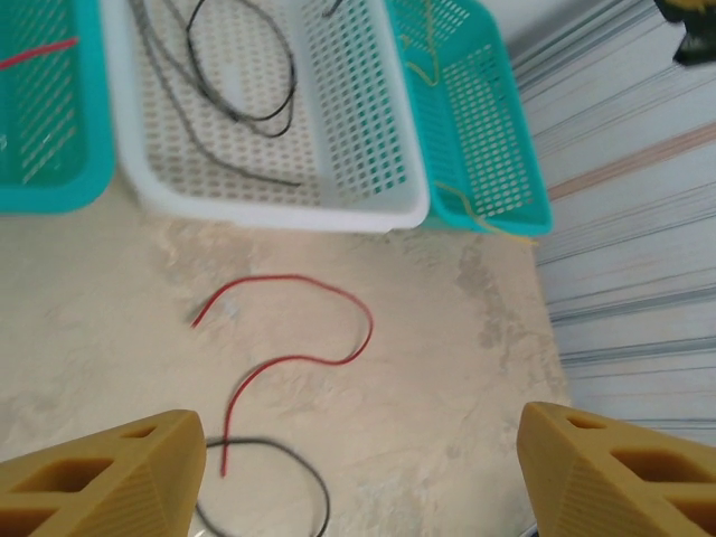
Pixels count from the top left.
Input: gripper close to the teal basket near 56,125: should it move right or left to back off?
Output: Right.
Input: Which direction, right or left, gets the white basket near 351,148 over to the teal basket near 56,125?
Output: Left.
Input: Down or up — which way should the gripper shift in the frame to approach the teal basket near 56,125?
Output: Up.
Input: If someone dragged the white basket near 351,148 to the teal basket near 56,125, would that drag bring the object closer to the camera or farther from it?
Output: Closer.
